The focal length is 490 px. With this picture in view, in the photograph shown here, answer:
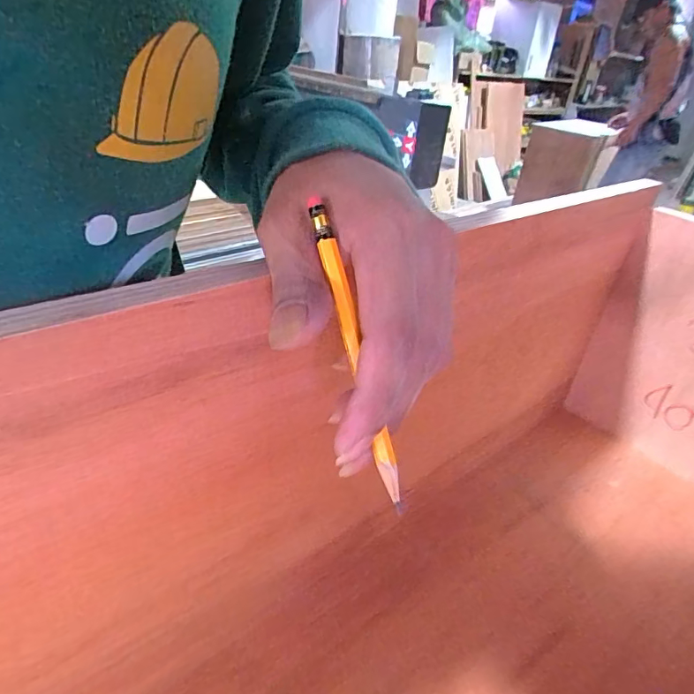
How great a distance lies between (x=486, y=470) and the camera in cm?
51.8

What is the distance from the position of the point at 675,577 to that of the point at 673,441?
16.0 centimetres

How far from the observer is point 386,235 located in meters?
0.181

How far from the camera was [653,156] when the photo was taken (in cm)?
236.3

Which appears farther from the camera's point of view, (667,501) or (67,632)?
(667,501)

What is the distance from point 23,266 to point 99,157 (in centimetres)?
4.8

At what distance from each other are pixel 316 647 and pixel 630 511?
13.56 inches

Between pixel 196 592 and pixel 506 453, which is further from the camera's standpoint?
pixel 506 453

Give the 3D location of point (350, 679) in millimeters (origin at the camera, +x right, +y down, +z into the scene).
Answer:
(3, 233, 347)

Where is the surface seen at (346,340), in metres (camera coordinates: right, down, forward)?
(0.000, -0.003, 0.193)

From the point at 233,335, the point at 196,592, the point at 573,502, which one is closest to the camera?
the point at 233,335

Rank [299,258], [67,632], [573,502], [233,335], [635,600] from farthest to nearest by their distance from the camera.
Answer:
[573,502] → [635,600] → [67,632] → [233,335] → [299,258]

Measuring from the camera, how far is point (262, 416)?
267mm

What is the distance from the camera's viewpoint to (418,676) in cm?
35.2

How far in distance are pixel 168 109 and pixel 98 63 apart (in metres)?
0.031

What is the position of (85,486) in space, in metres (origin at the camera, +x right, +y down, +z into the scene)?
(-0.112, 0.059, 0.213)

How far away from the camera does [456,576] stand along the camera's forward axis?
421 millimetres

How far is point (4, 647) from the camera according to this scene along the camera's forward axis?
0.224 meters

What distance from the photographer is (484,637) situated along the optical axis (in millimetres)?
382

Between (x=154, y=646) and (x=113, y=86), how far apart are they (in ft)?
1.010

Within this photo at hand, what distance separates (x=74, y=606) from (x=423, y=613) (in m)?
0.258

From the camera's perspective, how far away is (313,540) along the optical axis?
365 millimetres

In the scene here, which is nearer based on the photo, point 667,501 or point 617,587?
point 617,587
